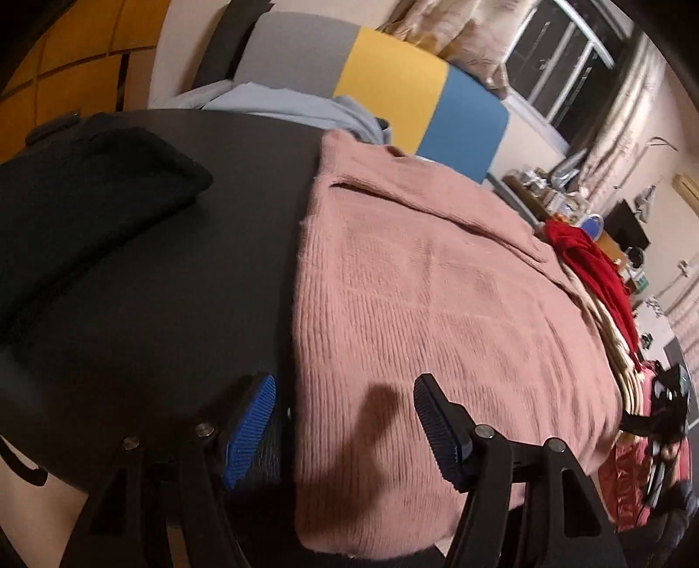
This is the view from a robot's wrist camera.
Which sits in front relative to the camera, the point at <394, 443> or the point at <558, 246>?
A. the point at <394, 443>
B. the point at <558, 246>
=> A. the point at <394, 443>
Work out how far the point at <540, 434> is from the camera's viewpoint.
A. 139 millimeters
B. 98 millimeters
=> A. 139 millimeters
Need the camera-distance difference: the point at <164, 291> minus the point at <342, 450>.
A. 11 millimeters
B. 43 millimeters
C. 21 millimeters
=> C. 21 millimeters
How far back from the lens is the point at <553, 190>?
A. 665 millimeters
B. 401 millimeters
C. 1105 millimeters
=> C. 1105 millimeters
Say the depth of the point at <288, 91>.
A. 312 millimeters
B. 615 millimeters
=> B. 615 millimeters
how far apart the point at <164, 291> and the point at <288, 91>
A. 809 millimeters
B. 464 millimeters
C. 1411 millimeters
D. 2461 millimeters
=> A. 809 millimeters
